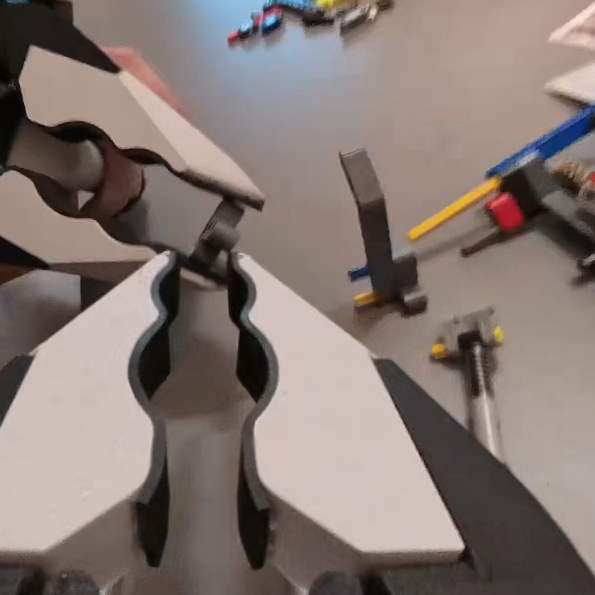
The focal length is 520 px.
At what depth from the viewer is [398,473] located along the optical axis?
7.6 cm

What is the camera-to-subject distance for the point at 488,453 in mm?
82

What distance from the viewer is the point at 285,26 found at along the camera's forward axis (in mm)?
401

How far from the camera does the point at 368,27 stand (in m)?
0.368

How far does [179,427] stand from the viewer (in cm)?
19.7

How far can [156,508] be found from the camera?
7.2cm

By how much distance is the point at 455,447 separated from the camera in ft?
0.271

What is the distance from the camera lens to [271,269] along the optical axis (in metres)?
0.242

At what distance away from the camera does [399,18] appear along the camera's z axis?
36.5 cm
